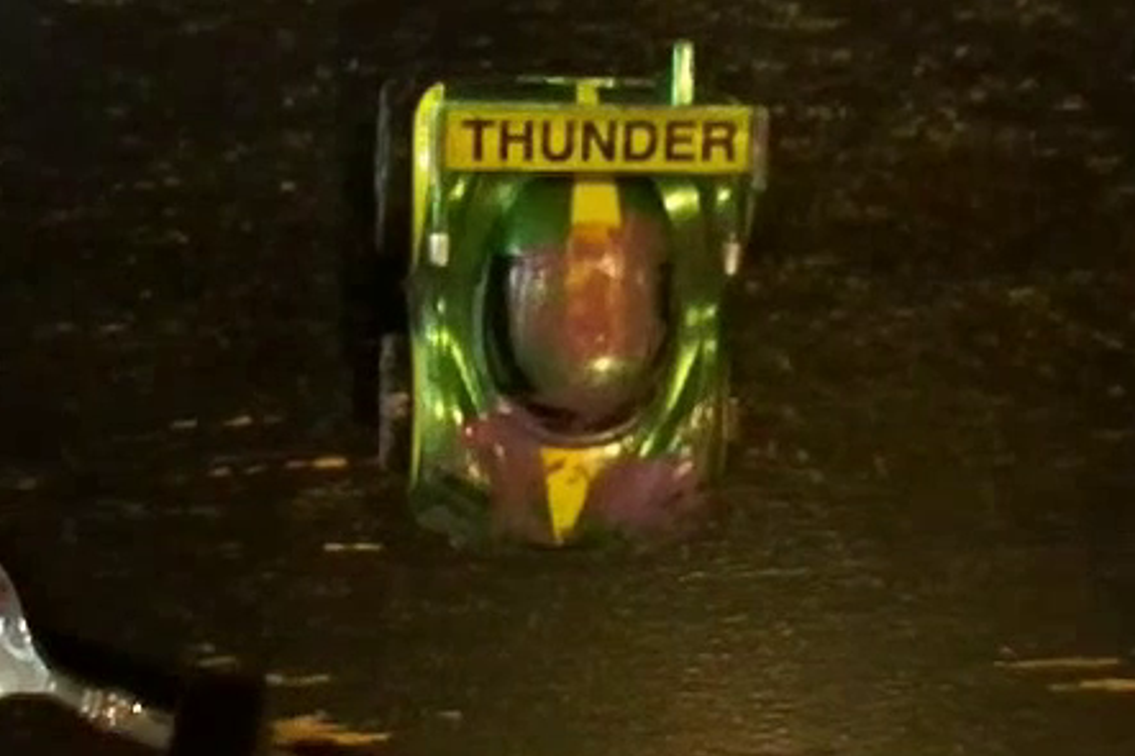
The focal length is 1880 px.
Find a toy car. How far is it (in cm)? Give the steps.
Location: (585, 180)
Opposite edges: (571, 80), (571, 544)
Apparent span = 544 - 80 = 464 px
Actual span ≈ 7.5 cm
Depth = focal length × actual span / apparent span = 1880 × 7.5 / 464 = 30.4 cm
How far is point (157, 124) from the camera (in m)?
0.323
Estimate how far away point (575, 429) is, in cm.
30.3
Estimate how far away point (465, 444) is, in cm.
30.4
